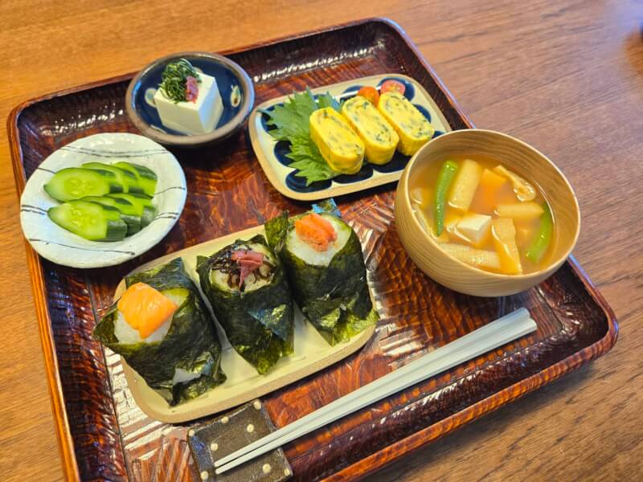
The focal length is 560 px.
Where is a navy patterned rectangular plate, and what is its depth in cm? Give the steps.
Location: (342, 181)
Edges: (262, 167), (440, 111)
Apparent size = √((440 − 262)² + (167 − 111)²) = 187 px
Real size ≈ 14.6 cm
Distance from the camera = focal length × real size ÷ apparent size = 560 × 14.6 ÷ 187 = 43.7 cm
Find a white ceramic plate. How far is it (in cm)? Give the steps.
Location: (231, 361)
Edges: (108, 356), (373, 332)
Apparent size = √((373 − 108)² + (356 − 332)²) = 266 px
Real size ≈ 16.4 cm
Distance from the camera = focal length × real size ÷ apparent size = 560 × 16.4 ÷ 266 = 34.5 cm
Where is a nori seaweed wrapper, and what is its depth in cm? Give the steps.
Location: (326, 283)
Edges: (284, 211), (357, 332)
Apparent size = √((357 − 284)² + (332 − 211)²) = 141 px
Real size ≈ 9.0 cm
Distance from the camera = focal length × real size ÷ apparent size = 560 × 9.0 ÷ 141 = 35.7 cm
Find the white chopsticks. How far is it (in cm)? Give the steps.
Location: (391, 382)
Edges: (217, 467), (528, 317)
Apparent size = √((528 − 217)² + (467 − 317)²) = 345 px
Real size ≈ 21.3 cm
Distance from the camera = focal length × real size ÷ apparent size = 560 × 21.3 ÷ 345 = 34.6 cm
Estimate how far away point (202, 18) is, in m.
0.543
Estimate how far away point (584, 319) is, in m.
0.381
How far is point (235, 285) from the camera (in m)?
0.340
